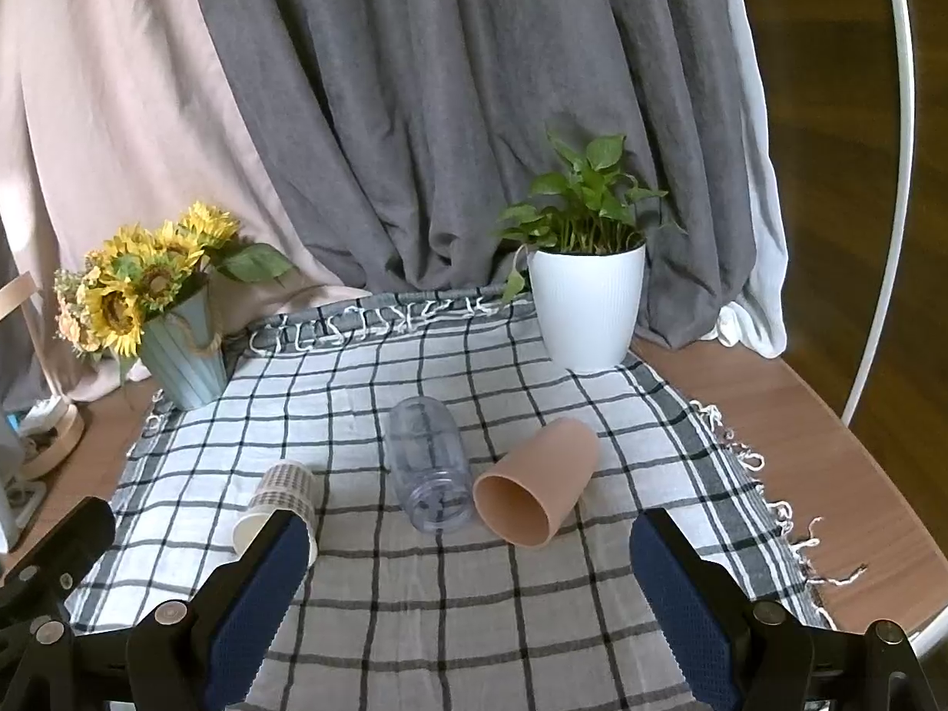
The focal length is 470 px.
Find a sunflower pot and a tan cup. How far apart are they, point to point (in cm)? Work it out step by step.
Sunflower pot: pixel (185, 351), depth ≈ 55.9 cm
Tan cup: pixel (539, 479), depth ≈ 34.5 cm
Difference across the image ≈ 45.1 cm
Depth difference = 55.9 - 34.5 = 21.4 cm
Total distance = √(difference across the image² + depth difference²) = √(45.1² + 21.4²) = 49.9 cm
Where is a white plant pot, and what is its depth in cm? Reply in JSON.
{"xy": [588, 304], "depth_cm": 50.5}
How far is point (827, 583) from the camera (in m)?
0.280
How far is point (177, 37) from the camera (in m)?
0.443
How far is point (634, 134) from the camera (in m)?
0.492
